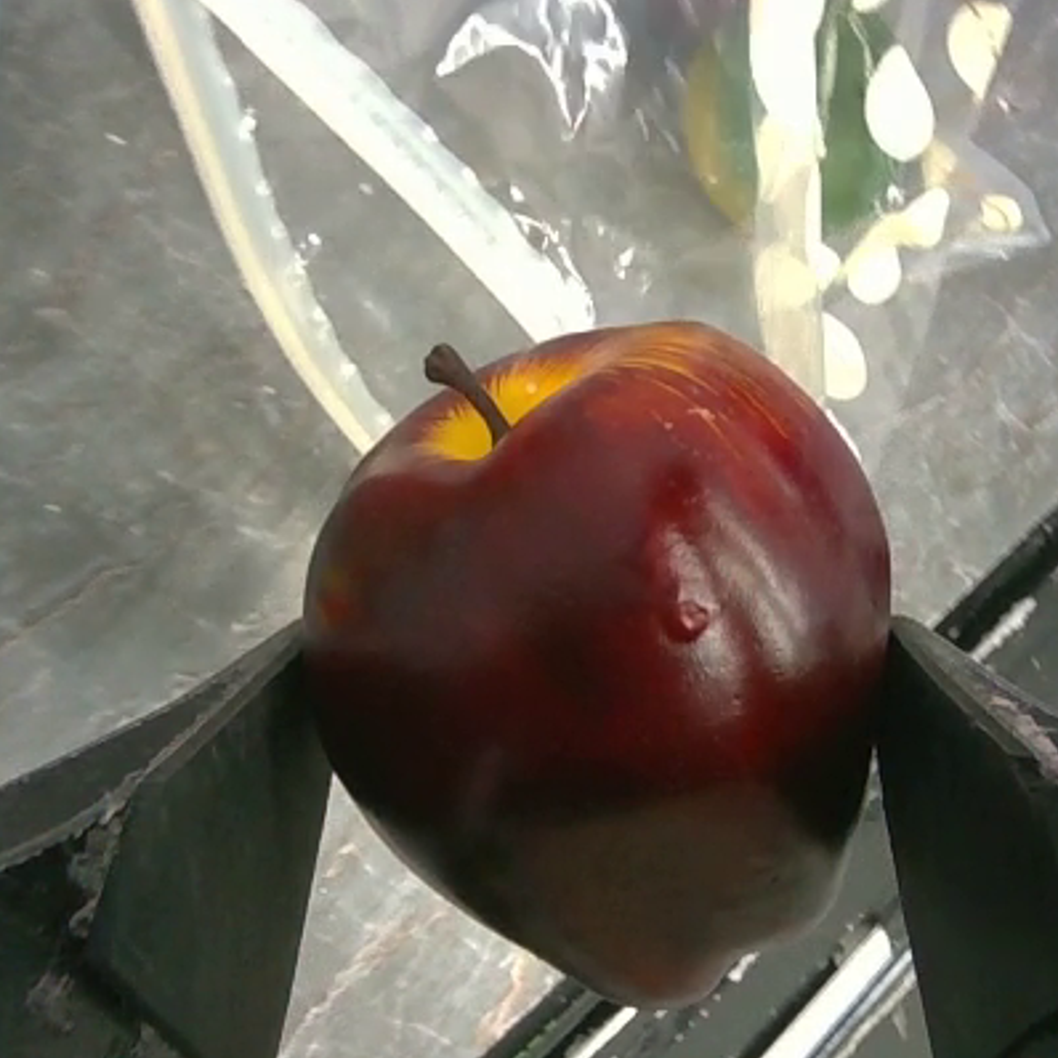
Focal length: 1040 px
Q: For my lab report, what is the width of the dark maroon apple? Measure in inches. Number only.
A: 2.7
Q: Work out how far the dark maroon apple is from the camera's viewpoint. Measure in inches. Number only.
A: 4.0
